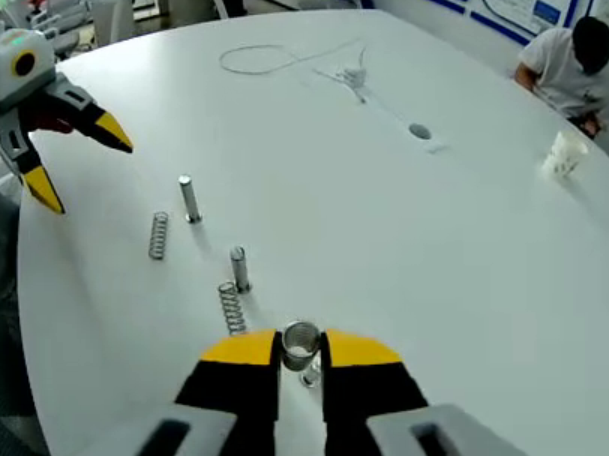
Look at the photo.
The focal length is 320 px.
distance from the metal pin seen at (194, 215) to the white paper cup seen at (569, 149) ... 587 millimetres
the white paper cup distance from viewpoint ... 400 millimetres
